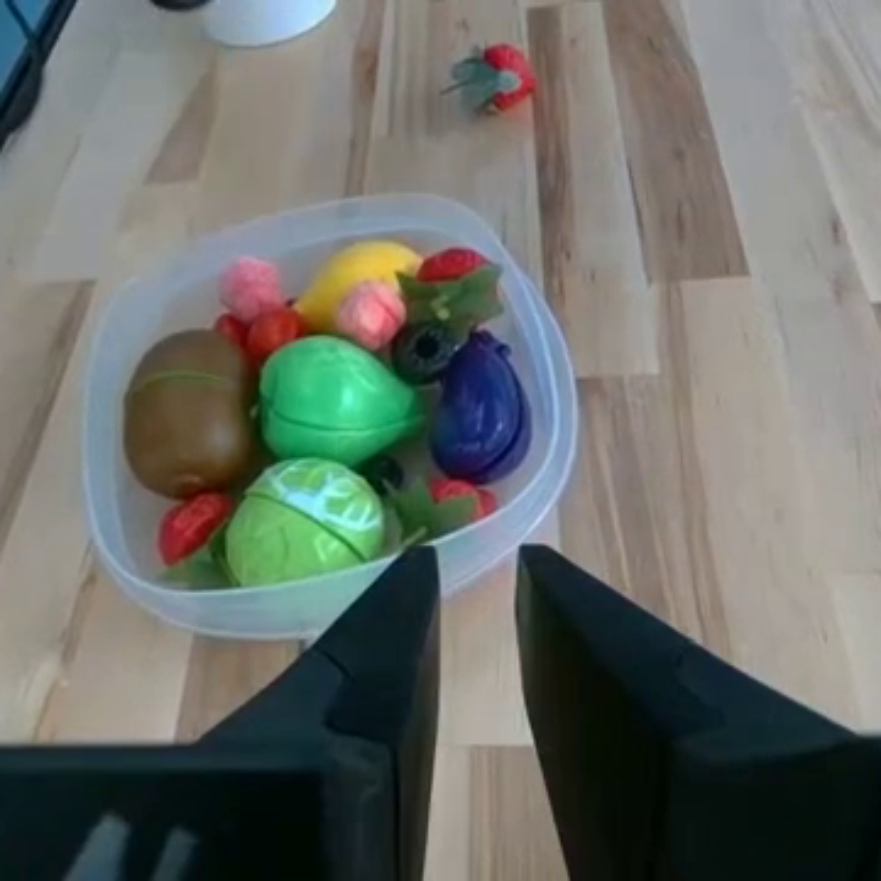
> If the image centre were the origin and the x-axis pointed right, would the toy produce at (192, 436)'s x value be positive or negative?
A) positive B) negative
B
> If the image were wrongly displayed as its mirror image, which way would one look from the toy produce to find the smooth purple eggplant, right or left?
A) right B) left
B
